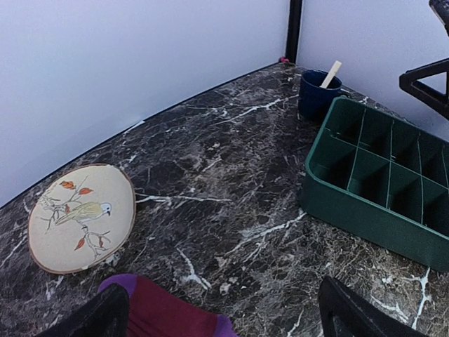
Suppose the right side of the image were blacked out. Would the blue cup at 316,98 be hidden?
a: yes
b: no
a
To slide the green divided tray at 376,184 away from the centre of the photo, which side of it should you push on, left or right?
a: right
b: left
b
